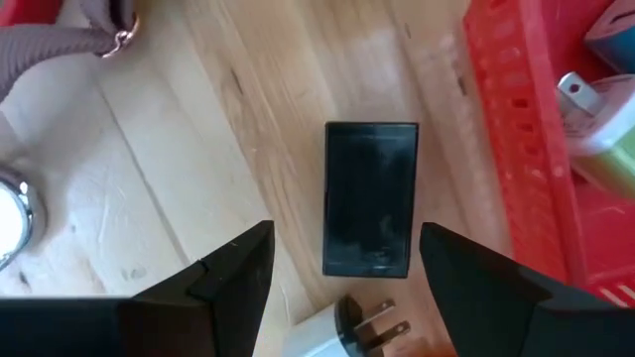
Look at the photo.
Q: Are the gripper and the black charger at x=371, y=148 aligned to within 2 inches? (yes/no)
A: Yes
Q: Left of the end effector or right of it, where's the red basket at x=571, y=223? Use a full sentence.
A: To center on the red basket at x=571, y=223, the arm must translate right.
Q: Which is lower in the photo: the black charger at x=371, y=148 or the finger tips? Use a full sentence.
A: In the photo, the finger tips appear lower than the black charger at x=371, y=148.
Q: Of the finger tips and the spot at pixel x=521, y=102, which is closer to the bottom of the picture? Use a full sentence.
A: The finger tips are nearer the bottom of the picture than the spot at pixel x=521, y=102.
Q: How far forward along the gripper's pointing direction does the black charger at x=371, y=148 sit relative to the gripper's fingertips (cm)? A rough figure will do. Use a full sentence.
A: Measured along the approach axis, the fingertips are short of the black charger at x=371, y=148 by 2 centimeters.
